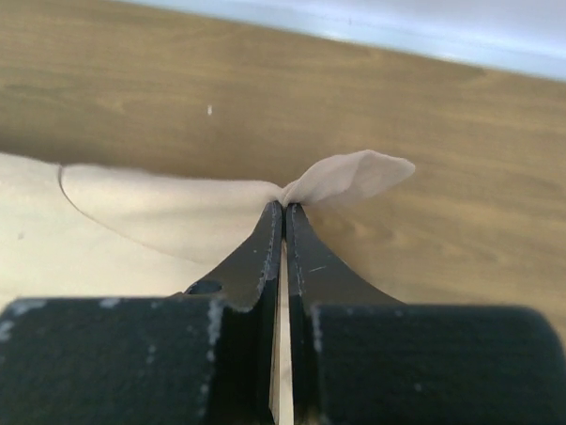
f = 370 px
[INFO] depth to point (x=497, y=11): 12.6 inches
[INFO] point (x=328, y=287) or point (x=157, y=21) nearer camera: Point (x=328, y=287)
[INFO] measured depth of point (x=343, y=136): 13.9 inches
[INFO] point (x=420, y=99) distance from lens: 14.1 inches
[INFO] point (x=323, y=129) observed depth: 14.0 inches
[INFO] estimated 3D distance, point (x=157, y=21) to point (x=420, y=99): 11.6 inches
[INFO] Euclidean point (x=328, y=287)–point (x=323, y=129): 11.7 inches
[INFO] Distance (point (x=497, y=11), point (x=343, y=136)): 6.8 inches
